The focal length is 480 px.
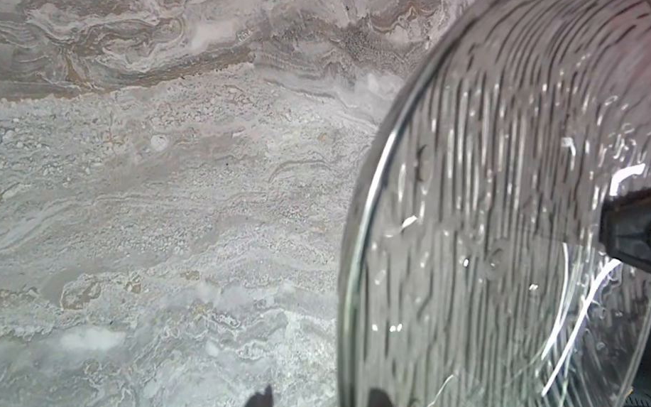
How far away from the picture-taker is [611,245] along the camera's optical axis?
0.170m

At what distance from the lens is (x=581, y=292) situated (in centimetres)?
18.5

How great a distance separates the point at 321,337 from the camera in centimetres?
35.4

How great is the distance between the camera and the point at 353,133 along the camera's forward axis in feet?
1.234

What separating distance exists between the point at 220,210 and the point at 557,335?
214 mm

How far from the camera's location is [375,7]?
1.287 ft

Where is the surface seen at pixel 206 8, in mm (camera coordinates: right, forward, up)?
(-85, 324, 130)

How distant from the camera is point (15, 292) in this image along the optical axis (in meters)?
0.267

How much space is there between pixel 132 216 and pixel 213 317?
3.14 inches

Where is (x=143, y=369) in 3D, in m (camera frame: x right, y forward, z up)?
(-0.109, 0.298, -0.091)

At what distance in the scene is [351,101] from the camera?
0.377 meters

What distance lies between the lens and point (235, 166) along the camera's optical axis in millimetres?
329

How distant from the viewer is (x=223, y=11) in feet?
1.080

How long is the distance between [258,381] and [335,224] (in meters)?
0.113

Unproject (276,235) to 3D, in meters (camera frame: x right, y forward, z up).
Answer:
(-0.035, 0.341, -0.019)

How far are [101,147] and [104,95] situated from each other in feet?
0.100

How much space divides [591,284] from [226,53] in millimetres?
256

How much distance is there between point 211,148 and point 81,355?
13.6cm
